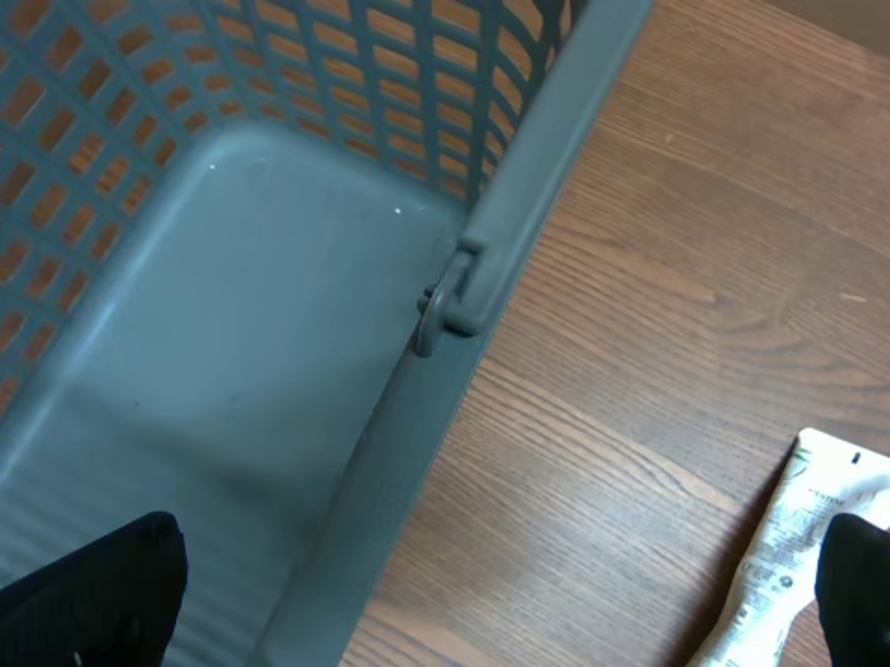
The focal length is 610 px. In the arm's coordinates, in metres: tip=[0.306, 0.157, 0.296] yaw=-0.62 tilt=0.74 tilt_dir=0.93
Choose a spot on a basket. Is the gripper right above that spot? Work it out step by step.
Basket: pixel (204, 173)
Going straight down, the gripper lands at: (479, 519)
Gap right in the picture ≈ -0.196 m
Gap up in the picture ≈ 0.228 m
Picture right, in the arm's axes = (cos(yaw), sin(yaw)) = (cos(-0.62), sin(-0.62)) = (0.814, -0.581)
Picture up, in the arm's axes = (-sin(yaw), cos(yaw)) = (0.581, 0.814)
Move = gap right · picture right + gap up · picture up = -0.196 · (0.814, -0.581) + 0.228 · (0.581, 0.814) = (-0.027, 0.299) m
Goal = tip + move = (0.306, 0.157) + (-0.027, 0.299) = (0.279, 0.456) m
Length of the move = √((-0.027)² + 0.299²) = 0.300 m
Lined up (within 0.02 m)? 0.300 ≥ 0.02, so no
